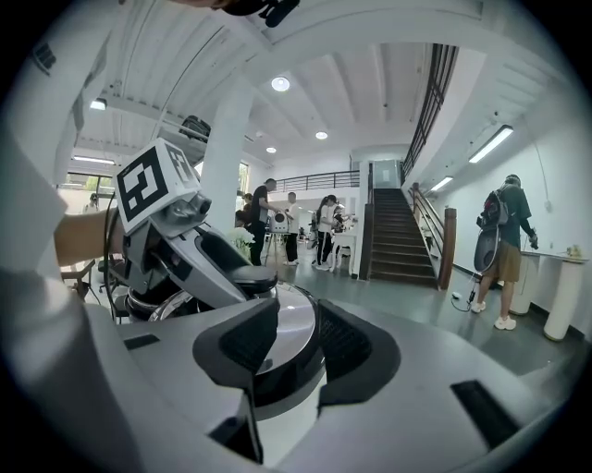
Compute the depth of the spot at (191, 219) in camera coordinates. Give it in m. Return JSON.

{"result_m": 0.14}

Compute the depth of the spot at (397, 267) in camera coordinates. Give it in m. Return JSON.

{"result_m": 2.17}

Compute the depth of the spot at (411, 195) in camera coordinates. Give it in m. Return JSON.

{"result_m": 3.73}

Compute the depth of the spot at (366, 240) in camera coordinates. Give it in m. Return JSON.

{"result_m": 2.18}

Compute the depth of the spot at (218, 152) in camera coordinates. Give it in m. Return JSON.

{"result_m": 0.96}

